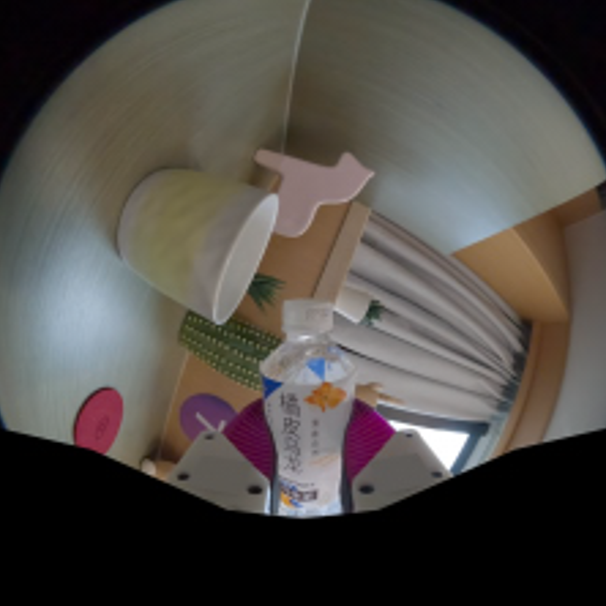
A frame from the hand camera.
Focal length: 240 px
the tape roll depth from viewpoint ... Can't see any tape roll.
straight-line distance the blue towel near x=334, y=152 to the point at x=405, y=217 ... Not found.
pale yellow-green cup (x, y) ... x=195, y=233
